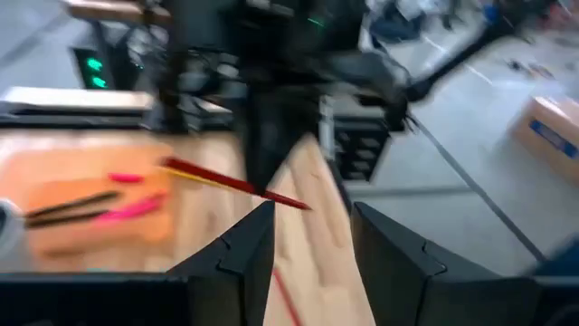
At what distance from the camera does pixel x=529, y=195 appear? 2.11 m.
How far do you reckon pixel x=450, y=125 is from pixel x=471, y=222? 1.25 m.
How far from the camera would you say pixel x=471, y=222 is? 1.81 m.
